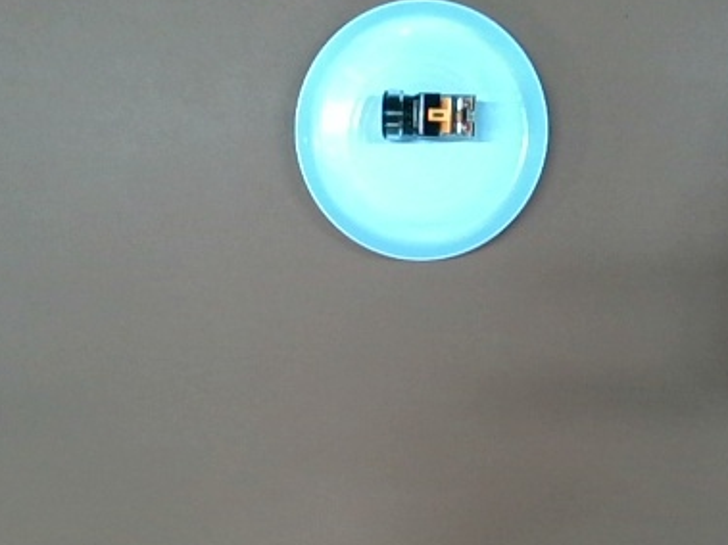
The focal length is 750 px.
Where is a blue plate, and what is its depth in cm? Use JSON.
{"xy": [415, 200], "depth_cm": 57.0}
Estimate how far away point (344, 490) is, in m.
0.630
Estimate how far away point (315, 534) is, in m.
0.640
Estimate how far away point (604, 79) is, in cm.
55.0
